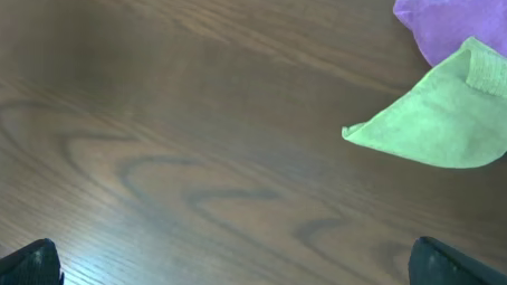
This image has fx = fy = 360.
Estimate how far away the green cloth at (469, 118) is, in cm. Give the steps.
Physical size ≈ 16.3 cm
Edge pixels: (465, 166), (476, 39)
Size in pixels = √((476 - 465)² + (166 - 39)²) = 127 px
Distance from the camera = focal length × physical size / size in pixels = 360 × 16.3 / 127 = 46.2 cm
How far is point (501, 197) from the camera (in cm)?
42.9
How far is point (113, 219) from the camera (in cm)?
44.2
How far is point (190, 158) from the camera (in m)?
0.47
